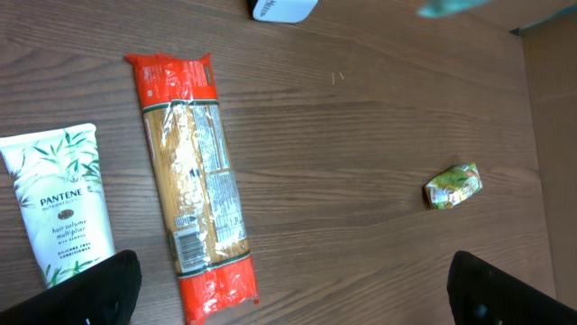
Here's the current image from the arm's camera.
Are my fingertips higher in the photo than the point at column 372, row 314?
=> Yes.
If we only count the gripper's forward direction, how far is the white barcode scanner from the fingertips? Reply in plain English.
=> Approx. 39.0 centimeters.
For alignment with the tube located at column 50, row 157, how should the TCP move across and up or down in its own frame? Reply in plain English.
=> It's 21.9 centimeters to the left and 4.0 centimeters down in the gripper's frame.
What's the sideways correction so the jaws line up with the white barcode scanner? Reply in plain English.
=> 0.6 centimeters to the right.
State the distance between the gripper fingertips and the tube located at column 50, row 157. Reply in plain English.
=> Roughly 28.1 centimeters.
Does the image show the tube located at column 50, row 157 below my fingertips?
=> No.
